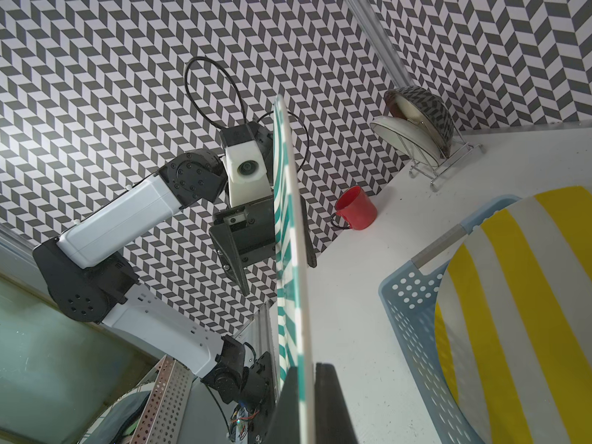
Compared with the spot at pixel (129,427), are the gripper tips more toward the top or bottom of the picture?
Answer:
top
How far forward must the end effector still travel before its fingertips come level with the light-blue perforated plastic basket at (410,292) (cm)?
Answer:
23.8 cm
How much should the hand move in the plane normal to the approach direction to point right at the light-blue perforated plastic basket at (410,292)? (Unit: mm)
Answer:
right: 179 mm, down: 163 mm
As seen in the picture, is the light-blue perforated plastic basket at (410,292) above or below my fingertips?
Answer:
above
